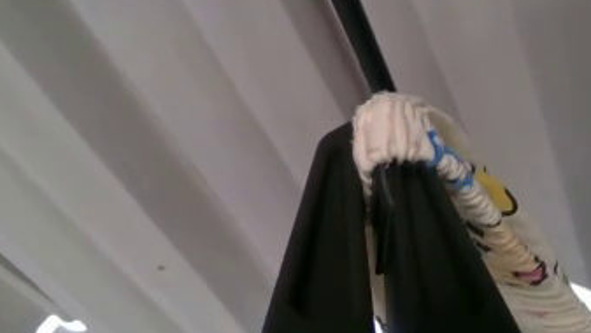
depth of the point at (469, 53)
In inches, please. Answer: approx. 35.7 inches
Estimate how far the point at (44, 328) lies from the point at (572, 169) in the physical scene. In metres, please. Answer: approx. 1.565 metres
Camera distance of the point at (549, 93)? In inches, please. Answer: approx. 37.6 inches
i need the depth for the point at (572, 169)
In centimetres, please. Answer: approx. 106.7 centimetres
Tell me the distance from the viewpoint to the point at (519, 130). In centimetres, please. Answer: approx. 100.3 centimetres
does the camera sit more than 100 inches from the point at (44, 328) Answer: nope
